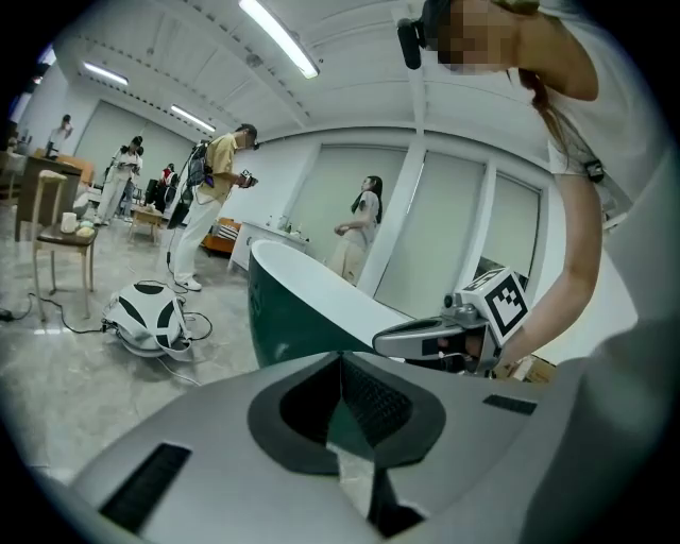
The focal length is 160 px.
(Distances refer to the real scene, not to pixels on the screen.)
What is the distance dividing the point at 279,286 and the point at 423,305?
1.667m

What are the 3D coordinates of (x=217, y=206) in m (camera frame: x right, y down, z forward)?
(-1.102, -0.593, 1.168)

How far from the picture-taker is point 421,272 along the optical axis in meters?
1.706

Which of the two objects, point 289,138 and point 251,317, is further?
point 289,138

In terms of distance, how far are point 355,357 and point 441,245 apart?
194.0 centimetres

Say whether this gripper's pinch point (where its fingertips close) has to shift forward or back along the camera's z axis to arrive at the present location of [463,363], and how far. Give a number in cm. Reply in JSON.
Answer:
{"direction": "forward", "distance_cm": 3.8}

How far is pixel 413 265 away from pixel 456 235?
604 mm

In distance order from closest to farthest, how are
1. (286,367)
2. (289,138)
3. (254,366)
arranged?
(286,367) < (254,366) < (289,138)

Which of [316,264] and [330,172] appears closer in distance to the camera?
[316,264]

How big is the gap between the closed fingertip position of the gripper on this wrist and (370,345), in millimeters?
322

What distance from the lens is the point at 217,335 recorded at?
85.4 centimetres

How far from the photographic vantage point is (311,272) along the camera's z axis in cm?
107.6

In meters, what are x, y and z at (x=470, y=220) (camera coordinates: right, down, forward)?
(1.484, -0.600, 1.494)

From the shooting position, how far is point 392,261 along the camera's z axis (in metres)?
1.847

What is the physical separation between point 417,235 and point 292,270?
148.6 centimetres

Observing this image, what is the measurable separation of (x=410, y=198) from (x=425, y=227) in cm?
40.7

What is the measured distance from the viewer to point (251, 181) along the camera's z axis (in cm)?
131.1

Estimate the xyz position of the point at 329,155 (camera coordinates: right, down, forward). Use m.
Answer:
(-0.179, -1.999, 2.373)

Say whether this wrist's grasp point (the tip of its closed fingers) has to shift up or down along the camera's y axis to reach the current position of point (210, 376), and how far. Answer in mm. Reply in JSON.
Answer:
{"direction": "down", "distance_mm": 449}

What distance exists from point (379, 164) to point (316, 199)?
3.599ft

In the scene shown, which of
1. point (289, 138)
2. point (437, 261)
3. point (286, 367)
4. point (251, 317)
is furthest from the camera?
point (289, 138)

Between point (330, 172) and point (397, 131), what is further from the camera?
point (330, 172)

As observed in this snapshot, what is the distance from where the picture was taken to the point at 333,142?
2.323 metres

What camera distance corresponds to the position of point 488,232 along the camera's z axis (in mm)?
1441

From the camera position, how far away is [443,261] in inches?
63.27

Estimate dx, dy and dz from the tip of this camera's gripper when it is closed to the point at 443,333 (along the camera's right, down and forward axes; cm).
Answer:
(10.0, 1.0, 3.5)

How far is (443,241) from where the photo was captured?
1619mm
